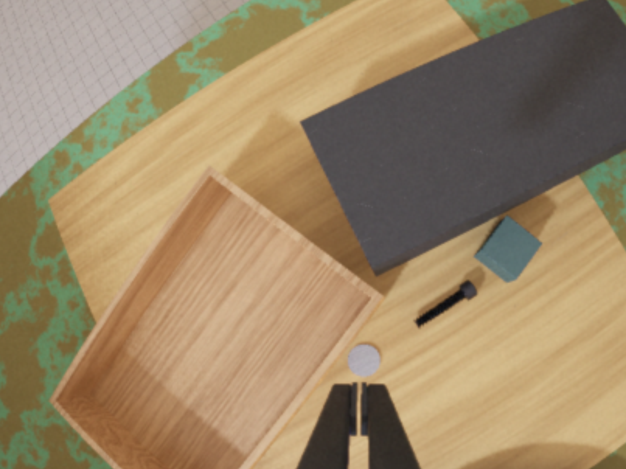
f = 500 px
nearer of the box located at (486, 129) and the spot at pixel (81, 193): The box located at (486, 129).
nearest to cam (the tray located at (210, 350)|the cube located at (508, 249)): The cube.
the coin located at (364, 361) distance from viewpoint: 32.2 centimeters.
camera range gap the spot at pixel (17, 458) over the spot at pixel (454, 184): 8.3 centimeters.
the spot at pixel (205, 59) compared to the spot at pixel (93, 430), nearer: The spot at pixel (93, 430).
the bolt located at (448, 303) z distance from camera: 31.2 centimeters.
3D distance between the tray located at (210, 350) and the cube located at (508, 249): 21.2 centimeters.
